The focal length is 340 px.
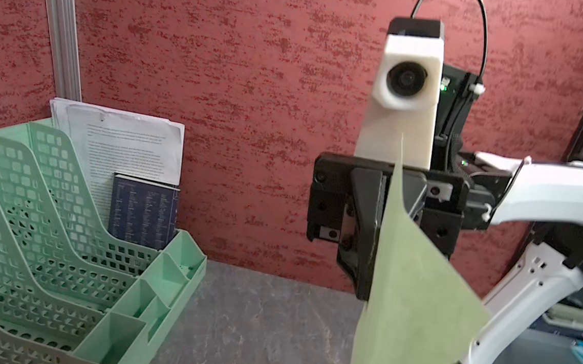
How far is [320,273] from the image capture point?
0.83 metres

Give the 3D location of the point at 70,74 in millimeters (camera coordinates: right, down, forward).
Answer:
(-440, -199, 703)

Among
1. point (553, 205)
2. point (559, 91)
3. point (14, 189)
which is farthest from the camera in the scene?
point (559, 91)

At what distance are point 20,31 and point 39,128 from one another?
15.4cm

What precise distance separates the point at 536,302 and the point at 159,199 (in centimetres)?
65.0

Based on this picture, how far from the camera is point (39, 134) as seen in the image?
623 mm

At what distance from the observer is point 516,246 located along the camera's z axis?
765 millimetres

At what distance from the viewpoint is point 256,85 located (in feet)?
2.28

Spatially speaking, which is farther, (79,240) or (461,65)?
(79,240)

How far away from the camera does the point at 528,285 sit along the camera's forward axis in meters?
0.44

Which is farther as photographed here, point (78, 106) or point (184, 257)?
point (184, 257)

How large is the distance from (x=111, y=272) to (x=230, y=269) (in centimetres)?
25.9

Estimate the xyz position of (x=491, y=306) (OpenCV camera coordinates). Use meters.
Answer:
(0.279, 0.163, 0.468)

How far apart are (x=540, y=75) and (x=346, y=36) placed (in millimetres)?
363

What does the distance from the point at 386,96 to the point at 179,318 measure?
23.65 inches

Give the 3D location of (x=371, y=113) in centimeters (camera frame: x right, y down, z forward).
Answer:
(4.8, -3.8, 21.1)

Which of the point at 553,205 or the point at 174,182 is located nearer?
the point at 553,205

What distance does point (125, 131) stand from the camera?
68.3 centimetres

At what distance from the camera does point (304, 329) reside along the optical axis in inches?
26.77

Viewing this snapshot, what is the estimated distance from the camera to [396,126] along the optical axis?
20.8 cm

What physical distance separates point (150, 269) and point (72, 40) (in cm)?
44.4

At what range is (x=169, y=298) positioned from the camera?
656 mm

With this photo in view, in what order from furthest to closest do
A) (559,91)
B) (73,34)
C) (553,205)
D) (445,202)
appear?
(73,34) → (559,91) → (553,205) → (445,202)
